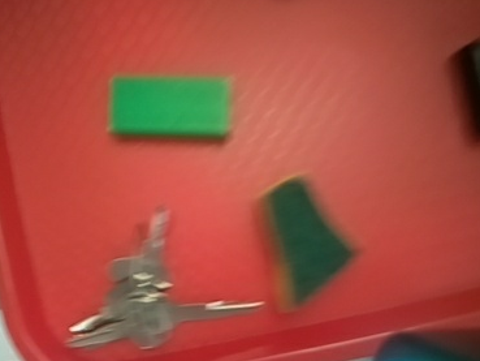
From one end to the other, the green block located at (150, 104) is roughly 6.6 cm.
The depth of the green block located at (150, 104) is 23.6 cm.
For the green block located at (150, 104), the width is 3.2 cm.
